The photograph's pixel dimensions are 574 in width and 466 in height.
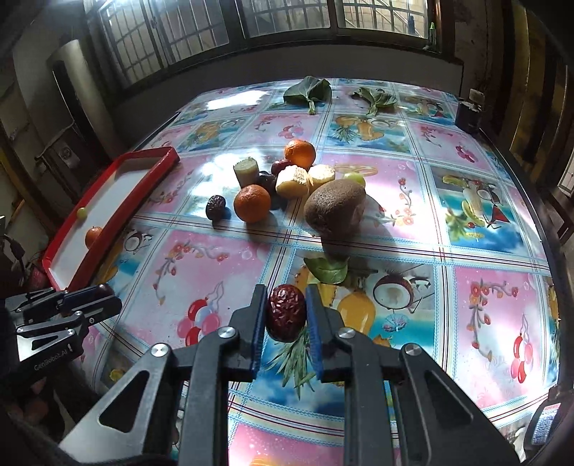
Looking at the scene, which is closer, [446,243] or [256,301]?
[256,301]

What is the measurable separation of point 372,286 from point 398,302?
0.079 ft

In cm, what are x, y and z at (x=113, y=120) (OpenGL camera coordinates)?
(-154.7, 105.4, -134.0)

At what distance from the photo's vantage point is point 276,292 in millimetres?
113

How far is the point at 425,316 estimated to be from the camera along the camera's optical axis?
0.134 m

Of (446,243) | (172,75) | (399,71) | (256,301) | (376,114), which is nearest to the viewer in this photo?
(256,301)

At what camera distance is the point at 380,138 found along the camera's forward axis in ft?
0.929

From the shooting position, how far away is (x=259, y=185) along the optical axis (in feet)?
0.752

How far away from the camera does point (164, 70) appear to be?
1.151 meters

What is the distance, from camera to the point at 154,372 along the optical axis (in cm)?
5.4

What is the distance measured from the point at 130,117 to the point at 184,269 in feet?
6.644

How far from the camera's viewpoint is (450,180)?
8.36 inches

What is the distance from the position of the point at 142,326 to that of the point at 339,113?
1.423 feet

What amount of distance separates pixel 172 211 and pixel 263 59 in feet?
4.118

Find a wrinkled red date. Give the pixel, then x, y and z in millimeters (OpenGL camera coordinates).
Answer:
(286, 313), at (1, -38, -104)

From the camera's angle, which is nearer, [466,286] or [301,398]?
[301,398]

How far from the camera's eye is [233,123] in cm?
39.5

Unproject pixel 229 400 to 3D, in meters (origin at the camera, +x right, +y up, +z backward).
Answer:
(-0.038, -0.114, -0.118)
